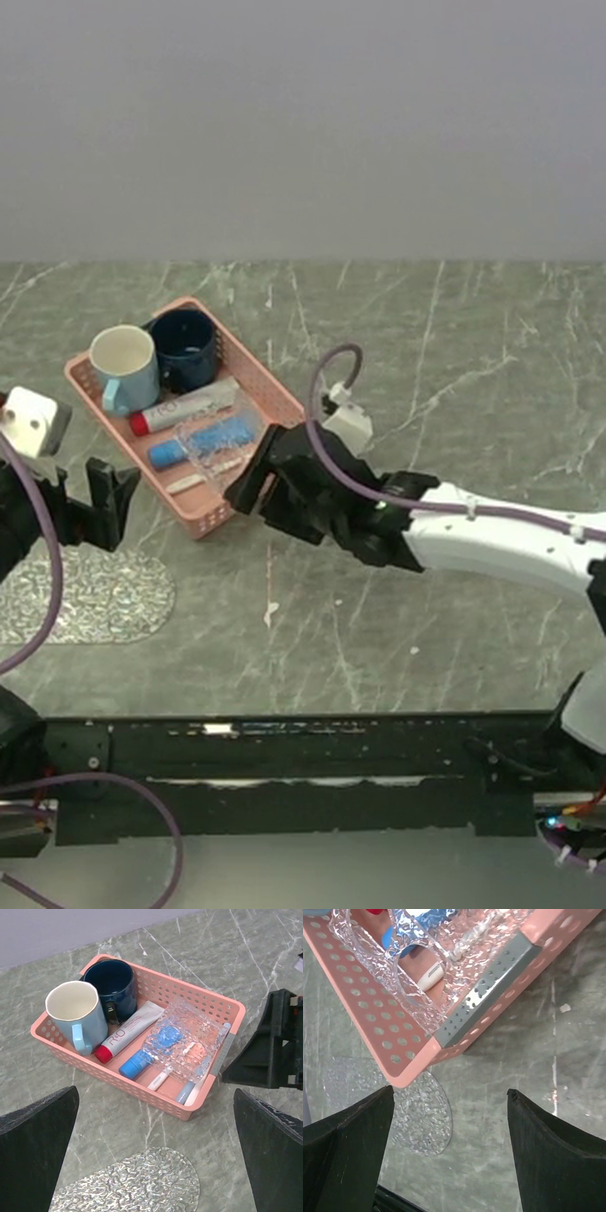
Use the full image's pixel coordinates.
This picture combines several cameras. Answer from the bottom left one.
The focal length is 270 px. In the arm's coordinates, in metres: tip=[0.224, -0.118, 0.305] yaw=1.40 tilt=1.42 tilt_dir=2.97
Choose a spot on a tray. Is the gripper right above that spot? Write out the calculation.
Tray: pixel (139, 1189)
Spot straight below the gripper: (161, 1175)
Error right in the picture: about -0.032 m
Error up in the picture: about -0.020 m
Picture right, in the arm's axes = (cos(yaw), sin(yaw)) = (cos(1.40), sin(1.40)) = (0.170, 0.985)
Picture up, in the arm's axes = (-sin(yaw), cos(yaw)) = (-0.985, 0.170)
Move = error right * picture right + error up * picture up = -0.032 * (0.170, 0.985) + (-0.020) * (-0.985, 0.170) = (0.014, -0.035) m
Target = tip + move = (0.224, -0.118) + (0.014, -0.035) = (0.238, -0.153) m
Distance to move = sqrt(0.014^2 + (-0.035)^2) = 0.038 m
Lined up (within 0.02 m)? 0.038 >= 0.02, so no
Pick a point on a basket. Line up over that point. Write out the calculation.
Basket: pixel (183, 992)
Spot straight below the gripper: (161, 1175)
Error right in the picture: about 0.033 m
Error up in the picture: about 0.295 m
Picture right, in the arm's axes = (cos(yaw), sin(yaw)) = (cos(1.40), sin(1.40)) = (0.170, 0.985)
Picture up, in the arm's axes = (-sin(yaw), cos(yaw)) = (-0.985, 0.170)
Move = error right * picture right + error up * picture up = 0.033 * (0.170, 0.985) + 0.295 * (-0.985, 0.170) = (-0.285, 0.083) m
Target = tip + move = (0.224, -0.118) + (-0.285, 0.083) = (-0.061, -0.035) m
Distance to move = sqrt((-0.285)^2 + 0.083^2) = 0.297 m
Lined up before moving (within 0.02 m)? 0.297 >= 0.02, so no
